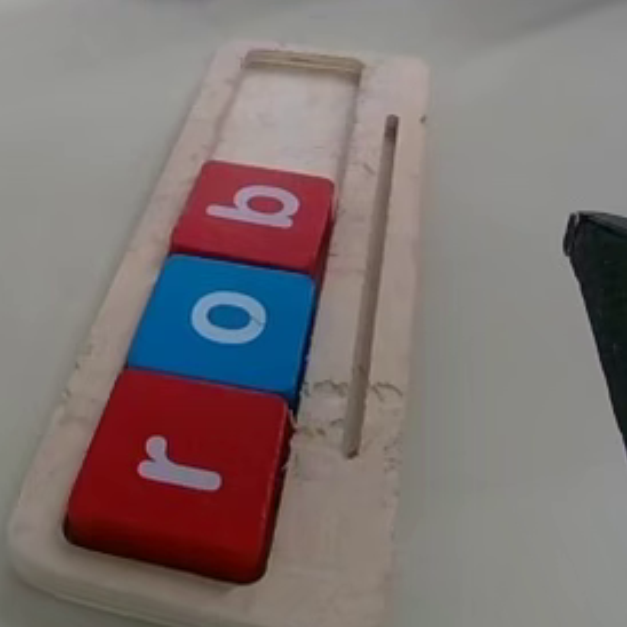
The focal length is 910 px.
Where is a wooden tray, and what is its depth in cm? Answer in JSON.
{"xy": [335, 115], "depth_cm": 25.6}
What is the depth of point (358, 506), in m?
0.155
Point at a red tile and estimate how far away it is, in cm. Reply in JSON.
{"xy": [179, 481], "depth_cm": 15.3}
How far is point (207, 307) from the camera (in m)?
0.185
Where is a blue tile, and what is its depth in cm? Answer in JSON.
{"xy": [225, 321], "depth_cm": 18.2}
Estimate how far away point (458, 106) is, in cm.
27.4
